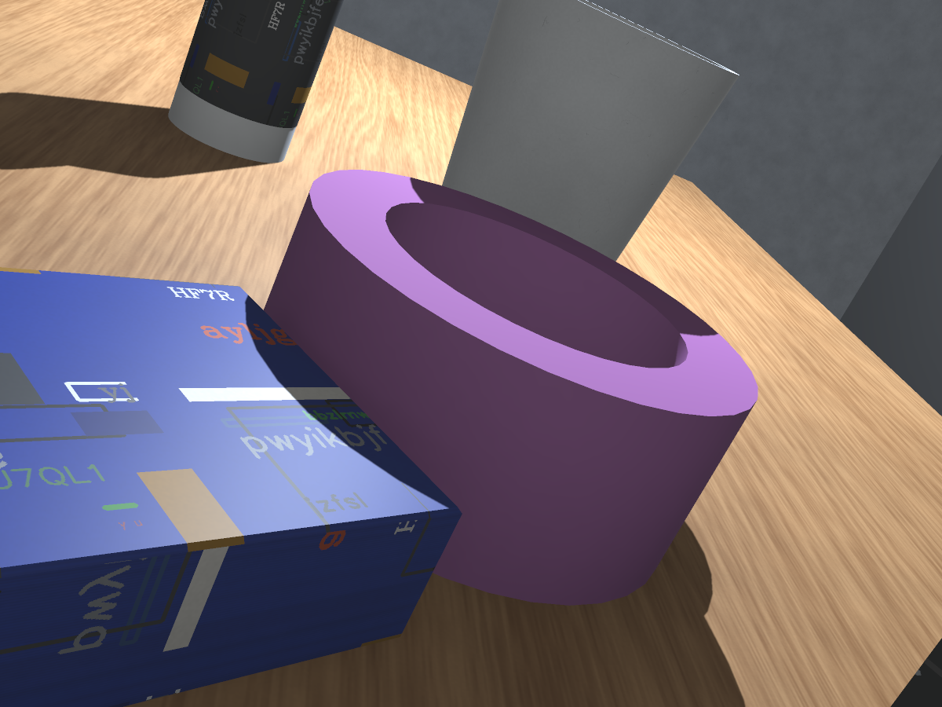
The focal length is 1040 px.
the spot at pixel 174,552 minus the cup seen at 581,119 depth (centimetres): -16
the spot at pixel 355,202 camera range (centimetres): 23
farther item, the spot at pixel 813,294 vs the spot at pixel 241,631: spot at pixel 813,294
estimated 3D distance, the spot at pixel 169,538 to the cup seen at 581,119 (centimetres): 20
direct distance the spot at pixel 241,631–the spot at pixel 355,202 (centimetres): 11
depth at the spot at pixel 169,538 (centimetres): 13
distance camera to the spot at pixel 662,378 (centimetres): 21
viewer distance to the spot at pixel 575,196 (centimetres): 30
